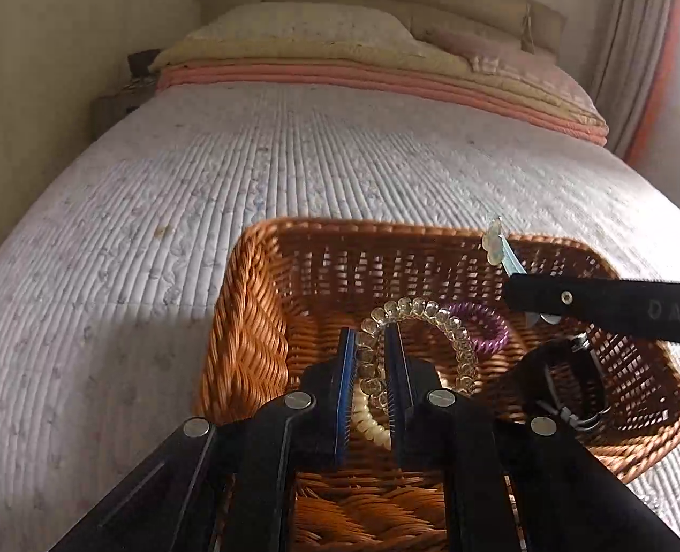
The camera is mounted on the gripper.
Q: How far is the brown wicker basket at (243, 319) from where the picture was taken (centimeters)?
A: 15.1 centimeters.
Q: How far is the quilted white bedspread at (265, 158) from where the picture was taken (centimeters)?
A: 41.4 centimeters.
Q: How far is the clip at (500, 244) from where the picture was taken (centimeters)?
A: 16.6 centimeters.
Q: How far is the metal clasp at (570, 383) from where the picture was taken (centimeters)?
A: 15.9 centimeters.
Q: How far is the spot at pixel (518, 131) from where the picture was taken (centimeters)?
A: 78.9 centimeters.
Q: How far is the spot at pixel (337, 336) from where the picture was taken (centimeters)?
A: 20.9 centimeters.
